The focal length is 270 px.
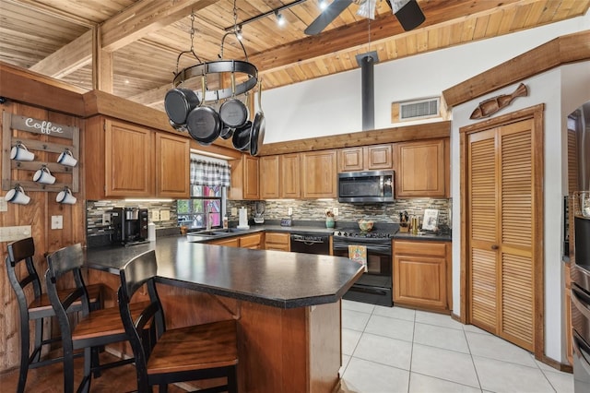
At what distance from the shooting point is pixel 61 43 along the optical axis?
321 cm

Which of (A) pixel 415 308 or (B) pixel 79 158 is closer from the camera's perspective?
(B) pixel 79 158

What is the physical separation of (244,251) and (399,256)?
2.11m

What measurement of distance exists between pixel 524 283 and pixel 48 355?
429 centimetres

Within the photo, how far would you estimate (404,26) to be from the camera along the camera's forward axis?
214 centimetres

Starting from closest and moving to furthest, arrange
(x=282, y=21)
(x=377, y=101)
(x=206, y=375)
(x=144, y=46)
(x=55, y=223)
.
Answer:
(x=206, y=375)
(x=55, y=223)
(x=282, y=21)
(x=144, y=46)
(x=377, y=101)

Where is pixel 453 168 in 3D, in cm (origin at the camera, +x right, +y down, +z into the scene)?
(189, -34, 326)

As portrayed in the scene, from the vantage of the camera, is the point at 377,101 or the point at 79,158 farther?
the point at 377,101

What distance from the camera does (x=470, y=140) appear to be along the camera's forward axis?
9.81 feet

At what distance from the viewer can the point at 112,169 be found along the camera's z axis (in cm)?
261

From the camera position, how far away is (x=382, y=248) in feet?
11.6

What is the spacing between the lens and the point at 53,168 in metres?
2.42

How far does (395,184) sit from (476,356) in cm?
219

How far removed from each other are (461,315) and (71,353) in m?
3.51

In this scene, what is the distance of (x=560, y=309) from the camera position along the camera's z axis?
7.15 ft

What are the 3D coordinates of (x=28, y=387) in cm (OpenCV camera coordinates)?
(-194, 139, 197)

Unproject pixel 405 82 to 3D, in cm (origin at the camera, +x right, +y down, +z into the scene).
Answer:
(167, -173, 413)

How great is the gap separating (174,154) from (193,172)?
69cm

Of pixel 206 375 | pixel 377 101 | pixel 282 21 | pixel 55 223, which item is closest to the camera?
pixel 206 375

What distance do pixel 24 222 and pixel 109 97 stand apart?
4.28 feet

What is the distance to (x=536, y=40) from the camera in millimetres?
3381

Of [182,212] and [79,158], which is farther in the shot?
[182,212]

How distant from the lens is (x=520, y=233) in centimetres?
249
